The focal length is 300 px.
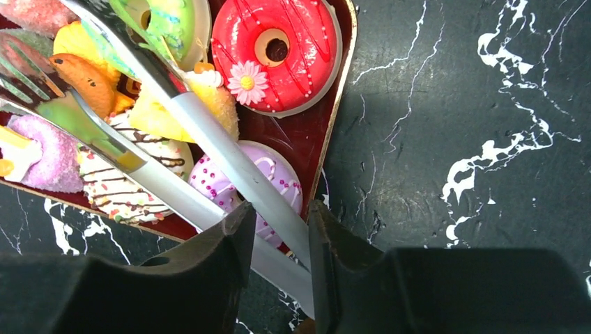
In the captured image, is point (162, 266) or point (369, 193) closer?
point (162, 266)

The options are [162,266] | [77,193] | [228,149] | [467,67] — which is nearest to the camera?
[162,266]

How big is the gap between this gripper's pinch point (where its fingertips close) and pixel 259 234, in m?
0.018

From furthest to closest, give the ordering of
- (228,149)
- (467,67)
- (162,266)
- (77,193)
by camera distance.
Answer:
(77,193)
(467,67)
(228,149)
(162,266)

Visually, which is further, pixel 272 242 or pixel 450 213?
pixel 450 213

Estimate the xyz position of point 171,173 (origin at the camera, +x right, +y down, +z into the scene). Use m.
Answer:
(-0.066, 0.002, 0.159)

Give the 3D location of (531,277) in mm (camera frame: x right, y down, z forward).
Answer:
(25, 12, 32)

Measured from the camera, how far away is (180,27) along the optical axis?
15.3 centimetres

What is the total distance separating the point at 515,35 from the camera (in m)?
0.155

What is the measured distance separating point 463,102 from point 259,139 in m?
0.119

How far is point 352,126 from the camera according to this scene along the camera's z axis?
0.180m

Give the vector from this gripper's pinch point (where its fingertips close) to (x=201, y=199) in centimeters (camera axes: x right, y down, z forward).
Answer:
(-4.1, -0.2, 0.7)

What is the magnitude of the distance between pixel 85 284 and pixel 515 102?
0.198m

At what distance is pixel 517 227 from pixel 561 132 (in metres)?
0.058

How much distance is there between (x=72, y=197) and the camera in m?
0.204

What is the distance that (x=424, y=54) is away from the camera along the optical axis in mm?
164

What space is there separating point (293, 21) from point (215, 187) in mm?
92

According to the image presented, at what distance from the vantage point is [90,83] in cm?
17.6

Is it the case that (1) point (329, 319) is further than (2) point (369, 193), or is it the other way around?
(2) point (369, 193)

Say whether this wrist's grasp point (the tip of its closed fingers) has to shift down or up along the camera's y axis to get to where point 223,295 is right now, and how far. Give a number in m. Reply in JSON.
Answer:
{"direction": "down", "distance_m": 0.019}

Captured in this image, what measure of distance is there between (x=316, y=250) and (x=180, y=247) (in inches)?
1.96

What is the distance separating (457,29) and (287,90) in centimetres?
9.7

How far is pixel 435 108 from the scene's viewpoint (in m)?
0.170

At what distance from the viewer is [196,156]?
188mm

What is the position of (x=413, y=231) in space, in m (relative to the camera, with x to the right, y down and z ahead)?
(0.073, 0.038, 0.188)

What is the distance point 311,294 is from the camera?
0.498 ft

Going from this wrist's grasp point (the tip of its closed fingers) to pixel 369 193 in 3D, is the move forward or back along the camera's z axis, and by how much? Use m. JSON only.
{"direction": "forward", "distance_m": 0.038}
